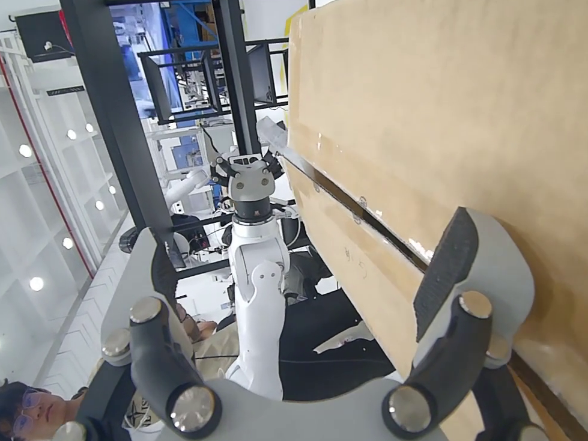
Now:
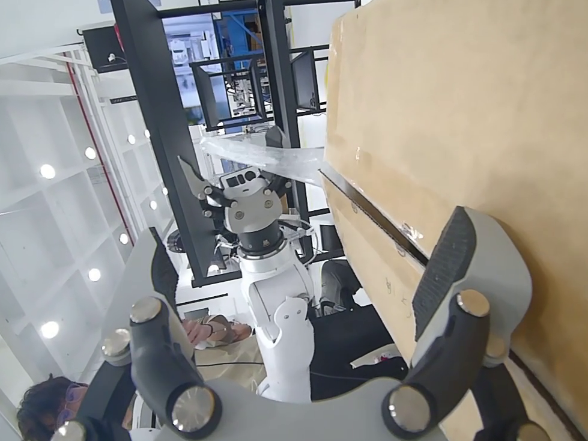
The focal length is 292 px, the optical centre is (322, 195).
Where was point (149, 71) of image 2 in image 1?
[98, 61]
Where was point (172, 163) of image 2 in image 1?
[126, 158]
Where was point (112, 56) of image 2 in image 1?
[48, 45]
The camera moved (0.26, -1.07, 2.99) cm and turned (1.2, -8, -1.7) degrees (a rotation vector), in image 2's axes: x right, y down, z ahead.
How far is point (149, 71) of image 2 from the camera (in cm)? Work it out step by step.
In image 1: (98, 61)
Lens distortion: too large to triangulate
Depth by eye ≈ 67.3 cm
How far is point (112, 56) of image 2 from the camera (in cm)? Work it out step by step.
In image 1: (48, 45)
Lens distortion: too large to triangulate
Depth by eye ≈ 273.6 cm
